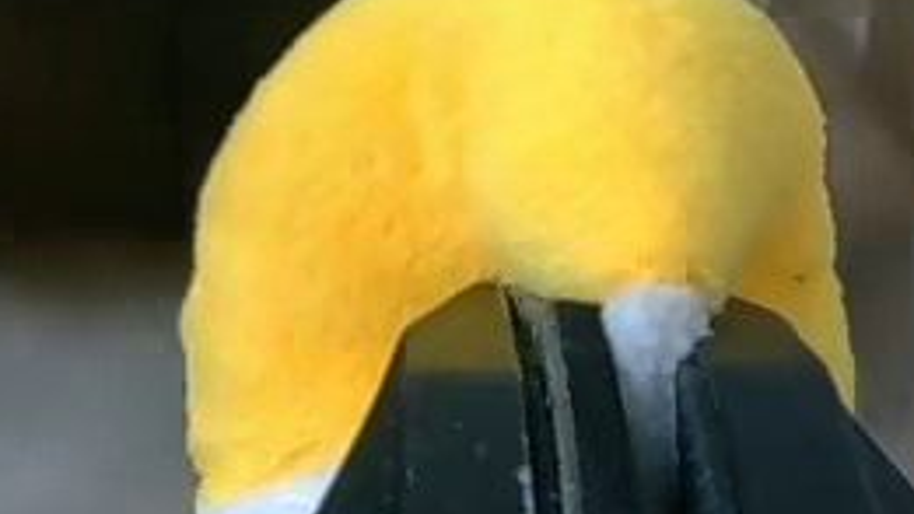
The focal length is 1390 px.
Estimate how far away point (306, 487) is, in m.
0.10
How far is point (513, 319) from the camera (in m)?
0.09
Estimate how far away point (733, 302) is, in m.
0.09
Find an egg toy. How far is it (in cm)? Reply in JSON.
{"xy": [499, 169], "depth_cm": 9.5}
